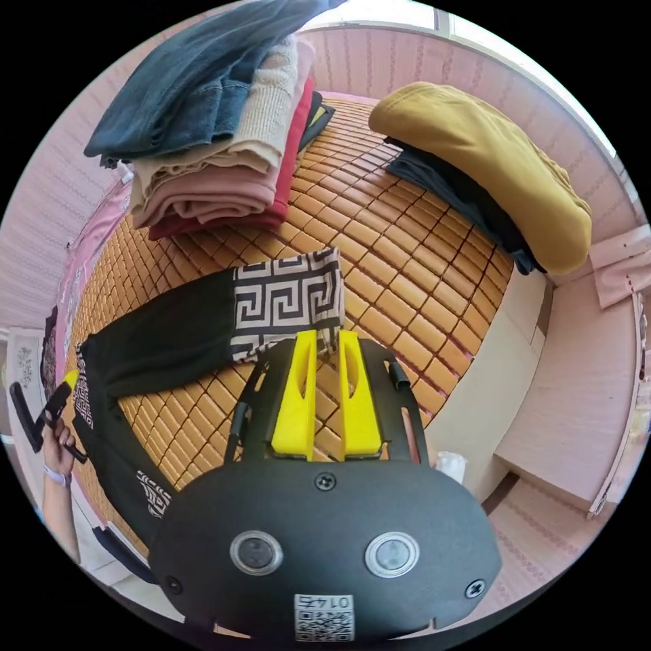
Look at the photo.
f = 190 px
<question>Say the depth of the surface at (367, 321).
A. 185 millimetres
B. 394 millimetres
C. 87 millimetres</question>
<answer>A. 185 millimetres</answer>
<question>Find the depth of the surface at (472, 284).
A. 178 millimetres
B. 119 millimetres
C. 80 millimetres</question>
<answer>A. 178 millimetres</answer>
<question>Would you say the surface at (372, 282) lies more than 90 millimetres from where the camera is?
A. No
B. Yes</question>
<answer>B. Yes</answer>
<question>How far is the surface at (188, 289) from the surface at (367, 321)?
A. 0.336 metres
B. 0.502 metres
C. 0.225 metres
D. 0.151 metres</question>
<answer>C. 0.225 metres</answer>
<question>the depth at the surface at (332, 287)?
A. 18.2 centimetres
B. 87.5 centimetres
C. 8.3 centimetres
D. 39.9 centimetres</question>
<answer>A. 18.2 centimetres</answer>
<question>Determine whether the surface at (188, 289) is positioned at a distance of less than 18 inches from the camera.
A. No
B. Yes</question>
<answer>B. Yes</answer>
